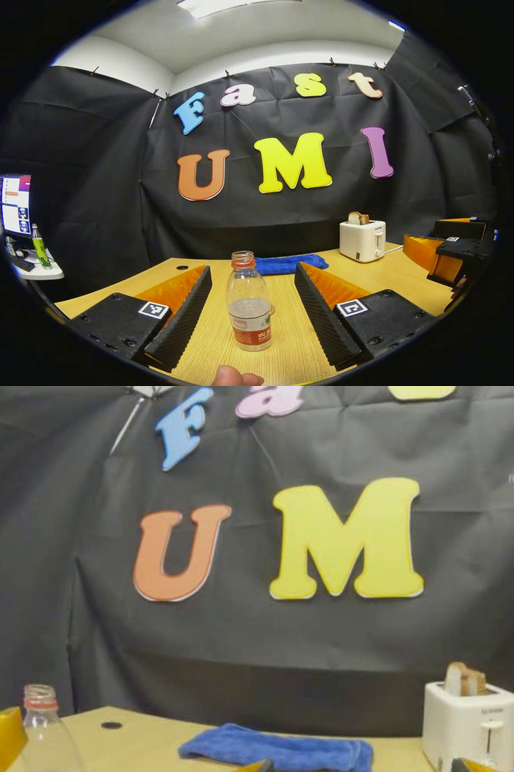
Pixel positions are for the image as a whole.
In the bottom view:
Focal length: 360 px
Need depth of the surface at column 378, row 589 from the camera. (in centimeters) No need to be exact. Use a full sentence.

The camera sees the surface at column 378, row 589 at a depth of 71 cm.

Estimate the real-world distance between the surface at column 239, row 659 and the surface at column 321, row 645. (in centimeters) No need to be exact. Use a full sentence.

The direct distance between the surface at column 239, row 659 and the surface at column 321, row 645 works out to 21 cm.

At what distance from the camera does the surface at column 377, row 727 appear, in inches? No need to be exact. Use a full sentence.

The surface at column 377, row 727 lies at roughly 26 in from the camera.

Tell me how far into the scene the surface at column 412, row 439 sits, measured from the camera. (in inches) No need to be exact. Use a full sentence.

Measured from the camera, the surface at column 412, row 439 is 30 in away.

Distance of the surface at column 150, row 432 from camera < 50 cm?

No

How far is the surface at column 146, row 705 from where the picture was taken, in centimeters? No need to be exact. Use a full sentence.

The surface at column 146, row 705 sits 92 cm from the camera.

